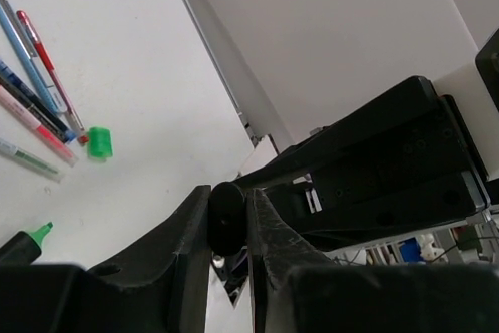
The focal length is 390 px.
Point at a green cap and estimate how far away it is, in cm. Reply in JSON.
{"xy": [99, 147], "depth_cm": 43.1}
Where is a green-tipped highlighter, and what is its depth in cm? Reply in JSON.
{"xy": [22, 250], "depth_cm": 31.8}
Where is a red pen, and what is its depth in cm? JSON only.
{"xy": [22, 15], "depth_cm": 39.9}
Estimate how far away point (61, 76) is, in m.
0.431
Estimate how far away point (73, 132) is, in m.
0.414
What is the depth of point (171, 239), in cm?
9.3
